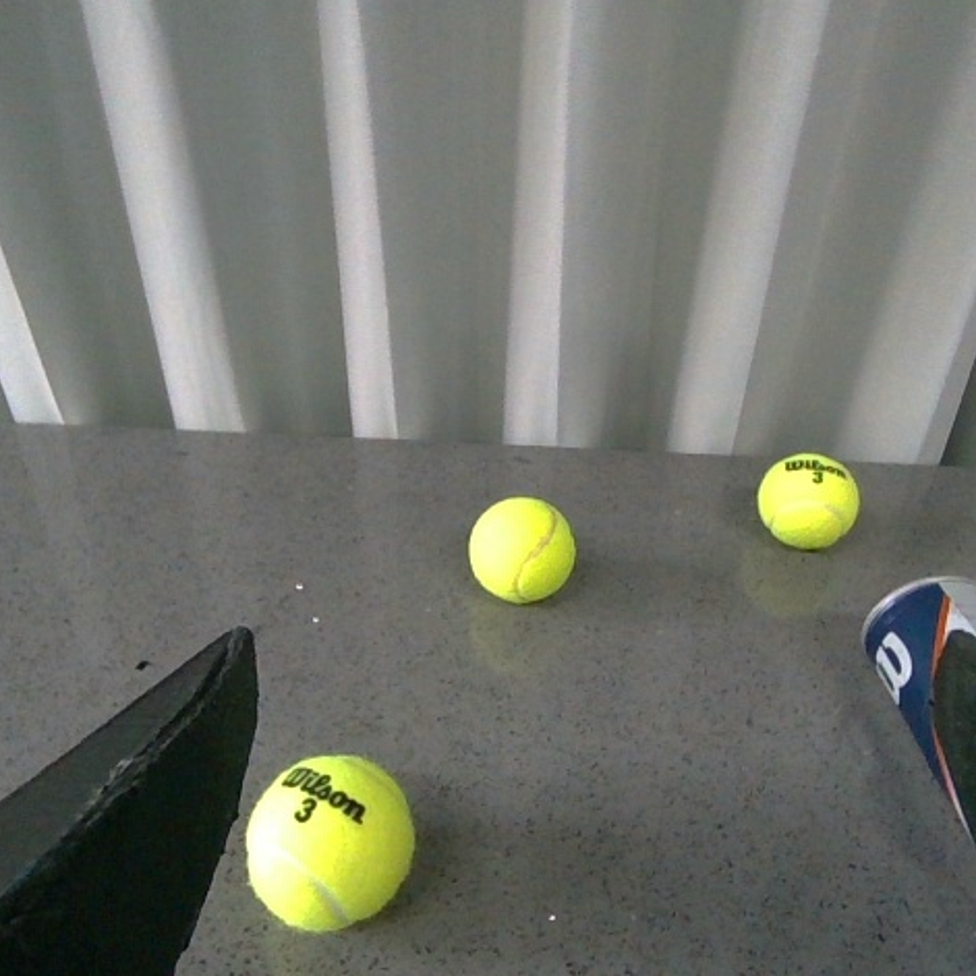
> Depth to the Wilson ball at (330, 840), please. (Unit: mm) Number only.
314
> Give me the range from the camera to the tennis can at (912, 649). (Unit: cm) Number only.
39.0
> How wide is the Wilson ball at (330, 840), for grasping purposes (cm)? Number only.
6.7
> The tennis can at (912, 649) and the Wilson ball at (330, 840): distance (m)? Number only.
0.276
